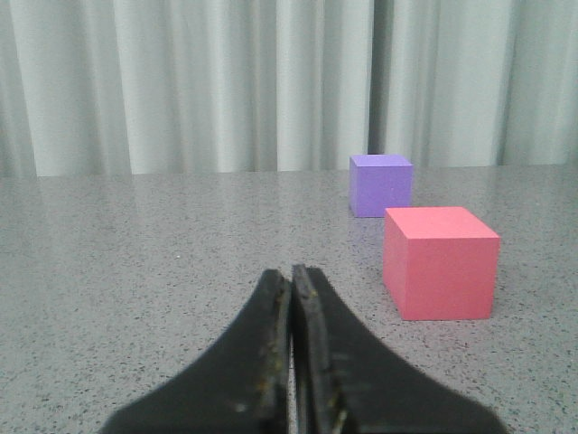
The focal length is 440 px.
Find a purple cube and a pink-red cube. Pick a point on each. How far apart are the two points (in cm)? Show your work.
Purple cube: pixel (380, 178), depth: about 48.3 cm
Pink-red cube: pixel (440, 250), depth: about 28.6 cm
Offset across the image: about 5.5 cm
Depth offset = 48.3 - 28.6 = 19.7 cm
Distance = sqrt(offset across the image^2 + depth offset^2) = sqrt(5.5^2 + 19.7^2) = 20.5 cm
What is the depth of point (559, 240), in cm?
42.9
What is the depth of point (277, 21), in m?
0.649
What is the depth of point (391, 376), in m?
0.069
